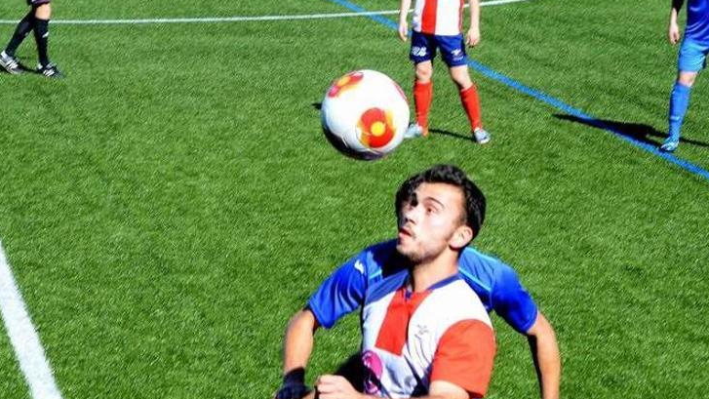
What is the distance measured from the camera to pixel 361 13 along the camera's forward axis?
18635 mm

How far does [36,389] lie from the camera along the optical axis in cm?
708

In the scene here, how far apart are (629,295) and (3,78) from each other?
7928 millimetres

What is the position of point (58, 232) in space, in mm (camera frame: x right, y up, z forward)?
(-2147, -240, 9482)

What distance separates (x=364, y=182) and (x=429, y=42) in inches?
73.1

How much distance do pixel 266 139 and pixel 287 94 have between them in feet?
6.02

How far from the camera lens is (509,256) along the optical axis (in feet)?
31.0

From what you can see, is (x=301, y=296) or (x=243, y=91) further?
(x=243, y=91)

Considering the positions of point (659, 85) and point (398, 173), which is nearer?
point (398, 173)

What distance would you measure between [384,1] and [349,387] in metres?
16.2

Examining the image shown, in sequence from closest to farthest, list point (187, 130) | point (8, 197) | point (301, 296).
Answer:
point (301, 296)
point (8, 197)
point (187, 130)

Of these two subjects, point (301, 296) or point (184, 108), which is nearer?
point (301, 296)

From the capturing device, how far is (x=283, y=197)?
34.5ft

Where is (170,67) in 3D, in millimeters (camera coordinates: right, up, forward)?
(-2081, 1487, 14808)

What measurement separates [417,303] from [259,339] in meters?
3.41

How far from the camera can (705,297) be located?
877cm

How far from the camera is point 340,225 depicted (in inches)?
390

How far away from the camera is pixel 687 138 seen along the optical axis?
12750 millimetres

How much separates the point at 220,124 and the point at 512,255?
4055mm

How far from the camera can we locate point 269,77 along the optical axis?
14513 mm

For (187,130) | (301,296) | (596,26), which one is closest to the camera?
(301,296)

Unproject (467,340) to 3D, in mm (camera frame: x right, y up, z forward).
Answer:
(380, -476, 4424)

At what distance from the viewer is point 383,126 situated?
7.49 meters
